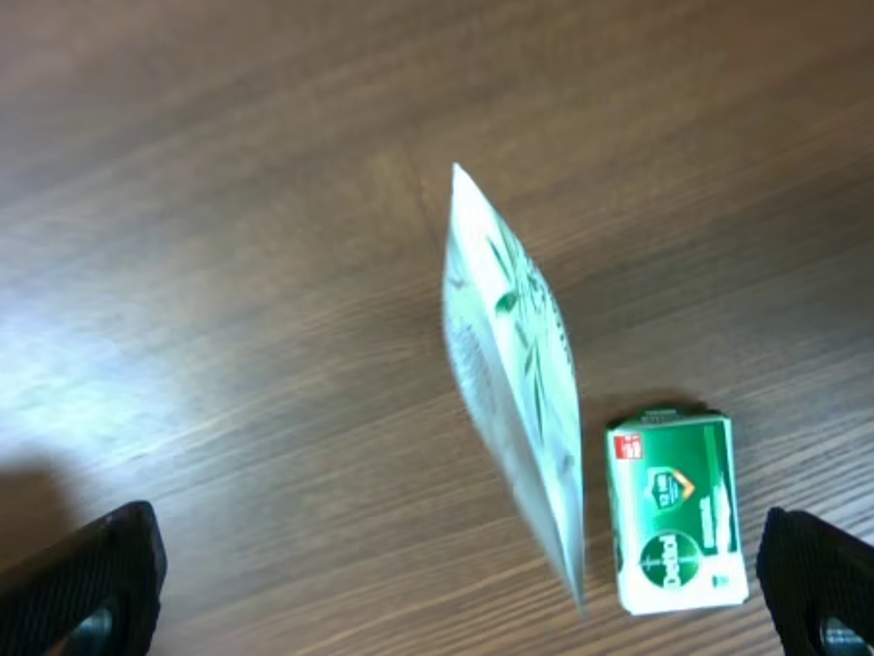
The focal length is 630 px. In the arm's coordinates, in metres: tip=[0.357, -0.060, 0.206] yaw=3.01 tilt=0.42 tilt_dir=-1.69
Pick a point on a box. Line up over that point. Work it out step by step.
Box: at (668, 444)
Where the gripper would land: (481, 374)
Error right in the picture ≈ 0.086 m
Error up in the picture ≈ -0.028 m
Picture right, in the arm's axes = (cos(yaw), sin(yaw)) = (cos(3.01), sin(3.01)) = (-0.991, 0.131)
Picture up, in the arm's axes = (-sin(yaw), cos(yaw)) = (-0.131, -0.991)
Move = error right · picture right + error up · picture up = 0.086 · (-0.991, 0.131) + (-0.028) · (-0.131, -0.991) = (-0.082, 0.039) m
Target = tip + move = (0.357, -0.060) + (-0.082, 0.039) = (0.275, -0.021) m
Distance to move = √((-0.082)² + 0.039²) = 0.091 m
Lined up before moving (within 0.02 m)? 0.091 ≥ 0.02, so no
